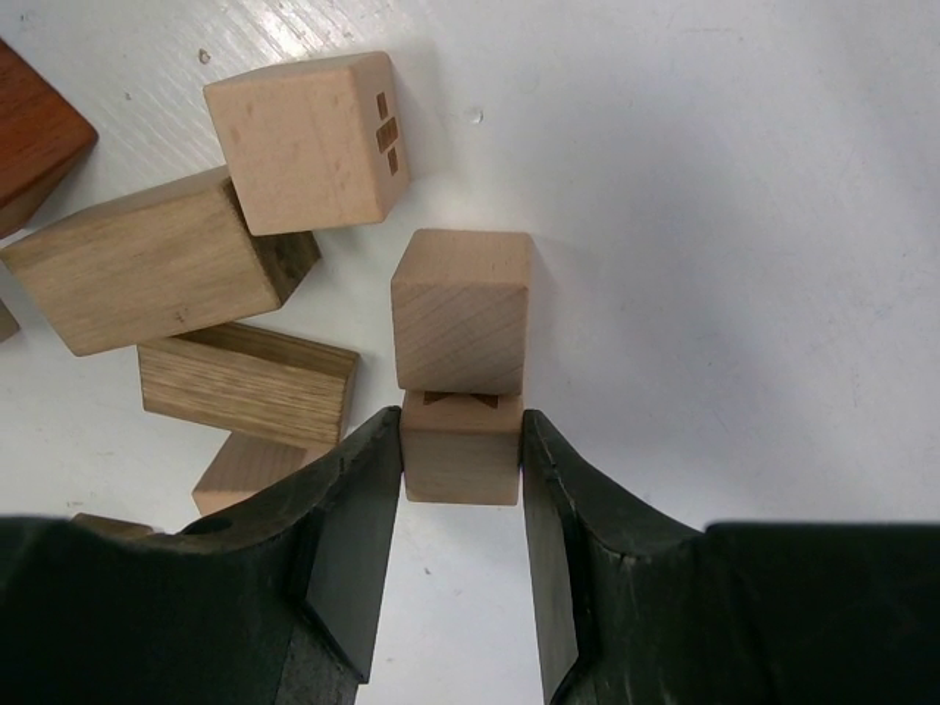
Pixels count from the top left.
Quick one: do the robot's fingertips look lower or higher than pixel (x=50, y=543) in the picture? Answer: Higher.
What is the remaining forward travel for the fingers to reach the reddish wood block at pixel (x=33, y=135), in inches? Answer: 1.7in.
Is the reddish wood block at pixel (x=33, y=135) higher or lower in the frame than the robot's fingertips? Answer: Higher.
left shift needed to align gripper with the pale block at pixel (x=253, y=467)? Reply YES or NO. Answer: YES.
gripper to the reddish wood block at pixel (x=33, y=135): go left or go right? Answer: Left.
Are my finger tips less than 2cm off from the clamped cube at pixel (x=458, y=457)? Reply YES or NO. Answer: YES.
